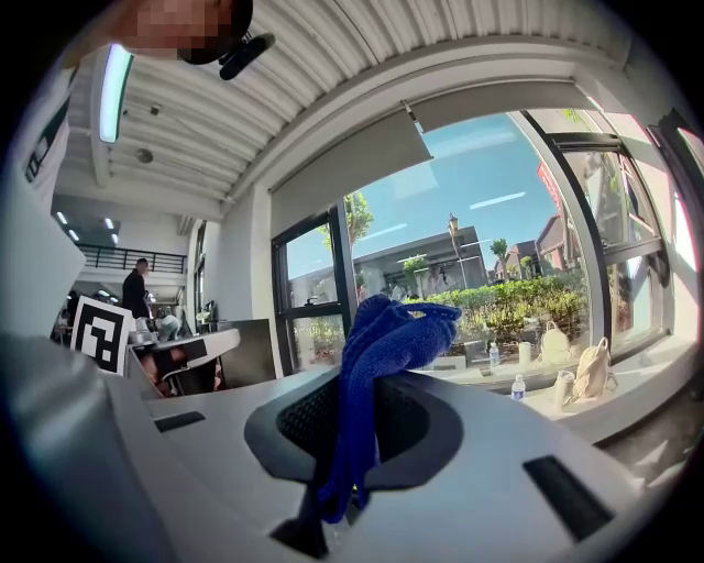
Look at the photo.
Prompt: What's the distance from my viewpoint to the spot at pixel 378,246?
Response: Its depth is about 1.33m.

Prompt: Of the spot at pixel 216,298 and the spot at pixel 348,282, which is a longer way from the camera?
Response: That would be the spot at pixel 216,298.

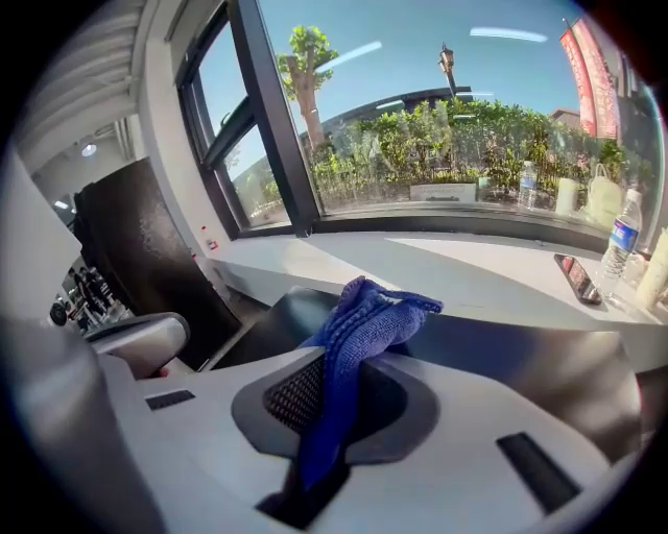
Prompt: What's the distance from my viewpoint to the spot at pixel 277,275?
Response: Its depth is about 0.51m.

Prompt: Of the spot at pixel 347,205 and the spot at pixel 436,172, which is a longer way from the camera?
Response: That would be the spot at pixel 347,205.

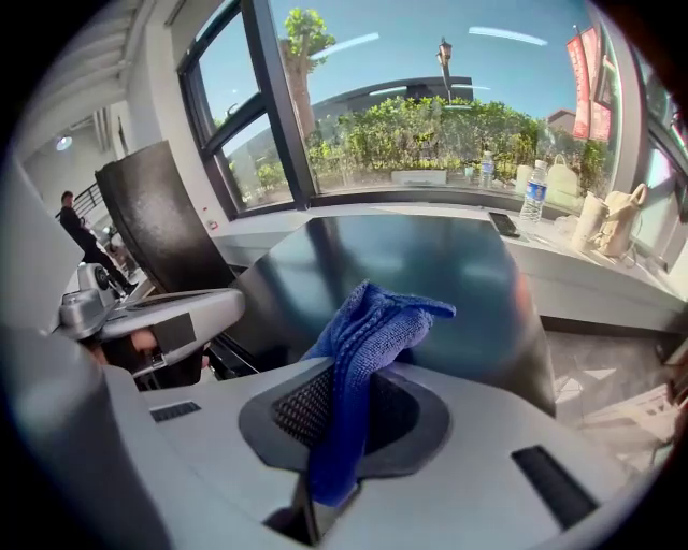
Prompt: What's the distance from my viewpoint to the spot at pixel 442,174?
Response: Its depth is about 0.61m.

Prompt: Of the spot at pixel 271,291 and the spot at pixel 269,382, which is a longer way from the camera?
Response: That would be the spot at pixel 271,291.

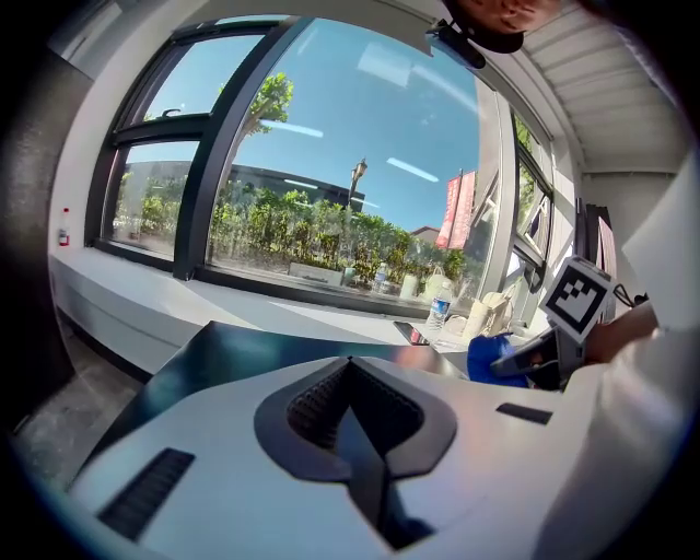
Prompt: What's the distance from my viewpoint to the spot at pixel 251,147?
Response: Its depth is about 0.56m.

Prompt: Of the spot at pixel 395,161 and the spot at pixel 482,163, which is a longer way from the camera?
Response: That would be the spot at pixel 482,163.

